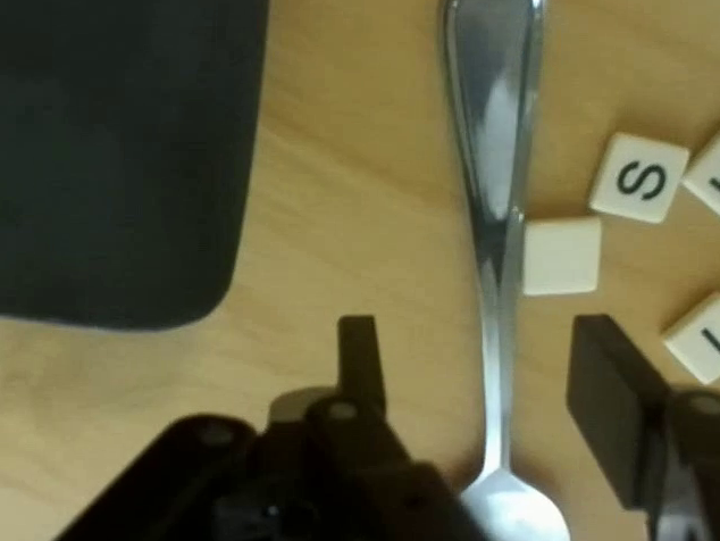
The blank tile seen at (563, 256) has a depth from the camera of 20 cm.
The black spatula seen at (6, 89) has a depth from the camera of 15 cm.
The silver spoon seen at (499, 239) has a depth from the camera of 20 cm.
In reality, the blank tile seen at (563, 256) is 2 cm wide.
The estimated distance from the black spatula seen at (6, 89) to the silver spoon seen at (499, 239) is 11 cm.
